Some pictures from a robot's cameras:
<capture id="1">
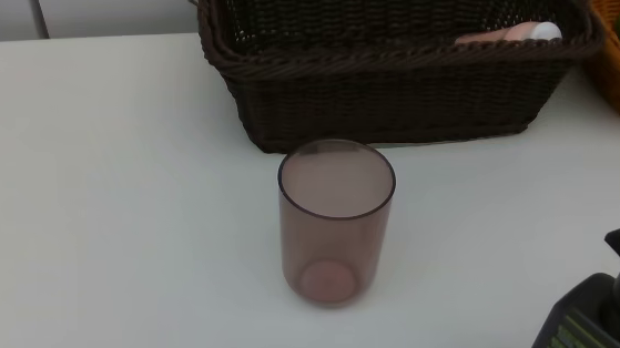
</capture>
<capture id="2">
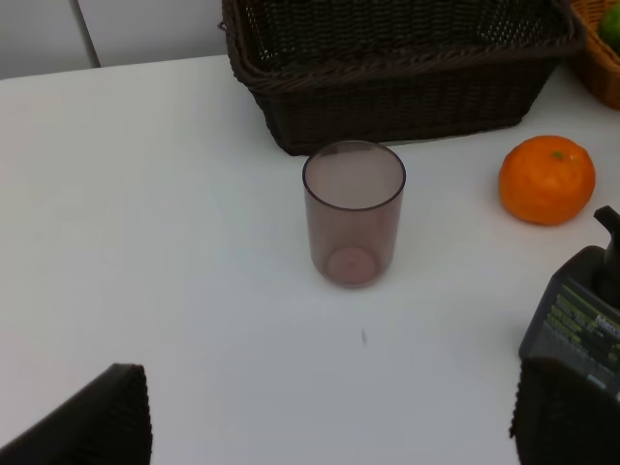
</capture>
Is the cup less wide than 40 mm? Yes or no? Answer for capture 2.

no

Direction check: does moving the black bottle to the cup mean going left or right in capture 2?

left

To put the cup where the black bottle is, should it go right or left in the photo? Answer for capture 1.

right

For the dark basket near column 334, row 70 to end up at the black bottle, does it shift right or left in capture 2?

right

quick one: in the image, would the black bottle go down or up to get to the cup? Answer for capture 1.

up

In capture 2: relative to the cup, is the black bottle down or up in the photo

down

